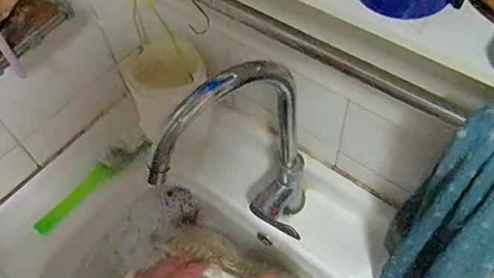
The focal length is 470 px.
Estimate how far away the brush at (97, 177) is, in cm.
78.6
